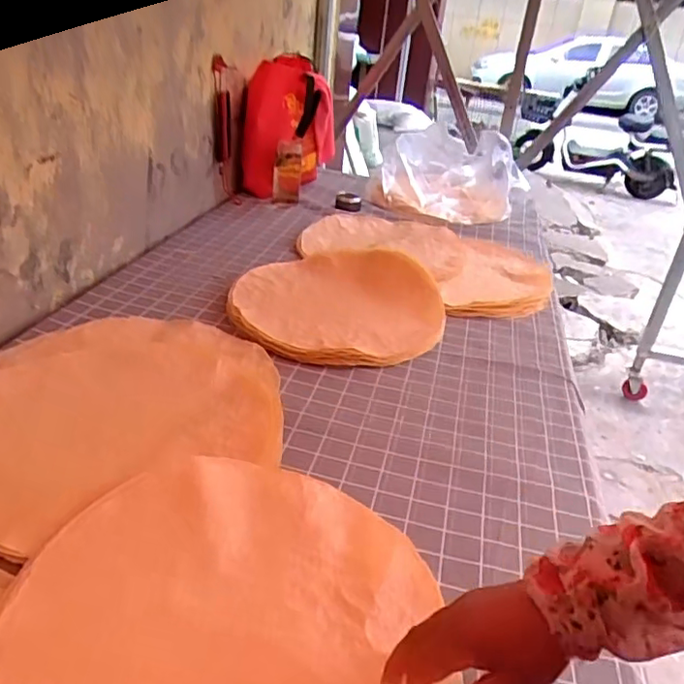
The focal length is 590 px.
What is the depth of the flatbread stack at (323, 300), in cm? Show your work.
Opposite edges: (226, 310), (445, 311)
Physical size: about 37.1 cm
Size in the image = sqrt((445 - 226)^2 + (311 - 310)^2) = 219 px
Distance from the camera = focal length * physical size / size in the image = 590 * 37.1 / 219 = 99.9 cm
